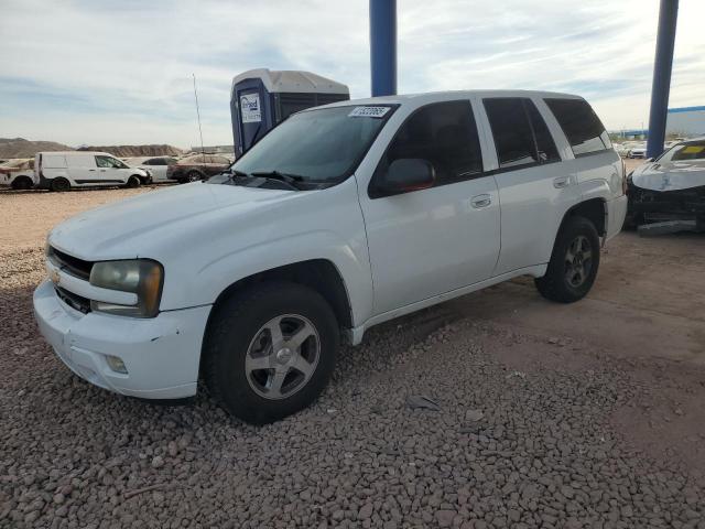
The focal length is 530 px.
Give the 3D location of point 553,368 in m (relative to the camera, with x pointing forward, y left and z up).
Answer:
(3.42, -1.29, -0.67)

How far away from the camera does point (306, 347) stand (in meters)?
2.97

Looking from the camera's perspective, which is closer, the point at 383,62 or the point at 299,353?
the point at 299,353

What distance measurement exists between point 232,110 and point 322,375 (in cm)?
655

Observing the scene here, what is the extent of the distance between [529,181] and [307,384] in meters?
2.23

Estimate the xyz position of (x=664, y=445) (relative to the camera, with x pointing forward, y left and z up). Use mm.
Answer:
(2568, -1506, -874)

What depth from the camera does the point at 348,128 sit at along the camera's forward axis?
11.4 ft

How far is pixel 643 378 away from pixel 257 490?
239 cm

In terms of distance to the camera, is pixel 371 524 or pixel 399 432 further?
pixel 399 432

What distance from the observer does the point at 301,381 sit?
294 cm

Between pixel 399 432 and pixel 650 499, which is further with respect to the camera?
pixel 399 432

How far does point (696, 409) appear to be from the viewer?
289 centimetres

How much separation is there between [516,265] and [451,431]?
1.69 metres

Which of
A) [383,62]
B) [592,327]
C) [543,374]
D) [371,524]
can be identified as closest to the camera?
[371,524]

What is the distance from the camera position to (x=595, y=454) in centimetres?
252

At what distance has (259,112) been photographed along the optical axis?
312 inches

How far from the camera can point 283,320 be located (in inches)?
110

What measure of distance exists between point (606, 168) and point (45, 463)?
4.63 meters

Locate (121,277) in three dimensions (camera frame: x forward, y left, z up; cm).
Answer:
(247, 107, -6)

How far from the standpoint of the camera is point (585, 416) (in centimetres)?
285

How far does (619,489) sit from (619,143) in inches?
2909

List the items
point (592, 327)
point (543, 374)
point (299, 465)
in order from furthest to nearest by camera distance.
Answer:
point (592, 327), point (543, 374), point (299, 465)

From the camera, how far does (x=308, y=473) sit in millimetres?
2475
